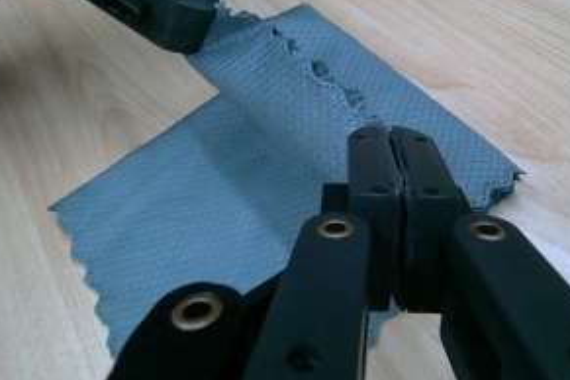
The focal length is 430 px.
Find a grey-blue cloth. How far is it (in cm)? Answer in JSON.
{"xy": [189, 214], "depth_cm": 16.4}
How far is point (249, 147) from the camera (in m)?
0.178
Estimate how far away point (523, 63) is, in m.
0.189
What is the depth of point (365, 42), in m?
0.208
